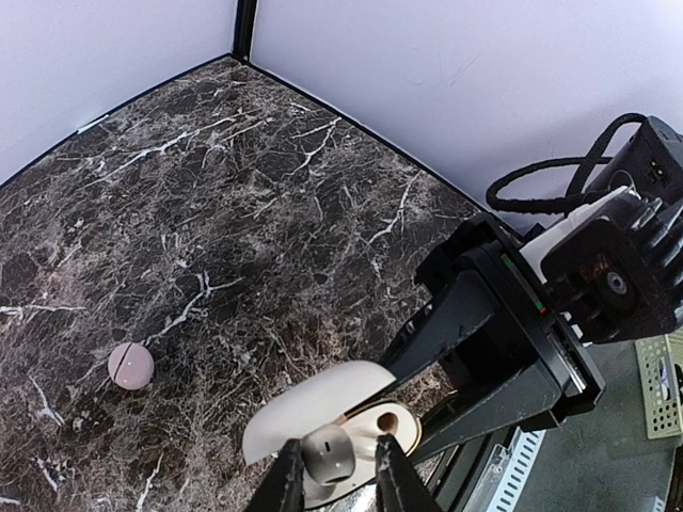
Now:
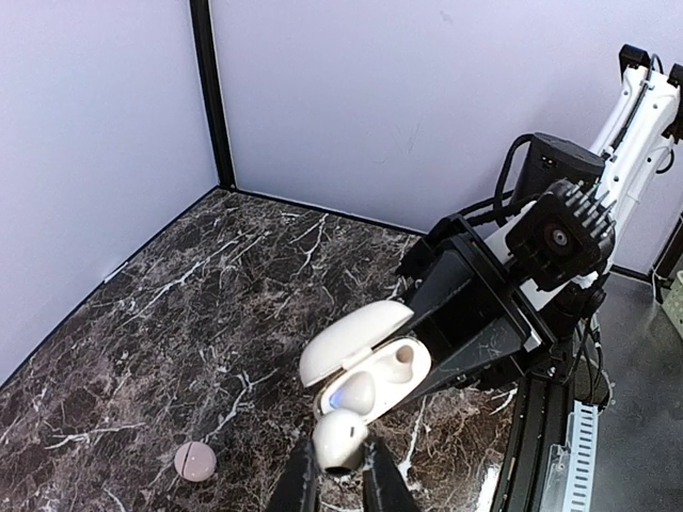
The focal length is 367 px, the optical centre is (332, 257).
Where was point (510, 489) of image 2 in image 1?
[446, 475]
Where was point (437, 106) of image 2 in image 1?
[500, 51]
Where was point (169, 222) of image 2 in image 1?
[165, 80]
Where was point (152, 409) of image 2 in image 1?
[95, 292]
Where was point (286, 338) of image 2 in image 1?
[260, 245]
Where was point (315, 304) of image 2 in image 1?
[301, 214]
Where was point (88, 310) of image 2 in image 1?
[51, 163]
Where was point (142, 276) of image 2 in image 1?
[120, 135]
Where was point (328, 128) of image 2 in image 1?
[371, 29]
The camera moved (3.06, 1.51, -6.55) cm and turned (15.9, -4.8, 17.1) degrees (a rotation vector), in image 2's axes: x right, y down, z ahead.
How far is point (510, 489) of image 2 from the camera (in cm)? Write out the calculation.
In image 1: (446, 475)
Lens distortion: too large to triangulate
Estimated depth ≈ 32.6 cm
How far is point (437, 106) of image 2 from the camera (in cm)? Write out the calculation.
In image 1: (500, 51)
Lens distortion: too large to triangulate
Estimated depth ≈ 58.6 cm
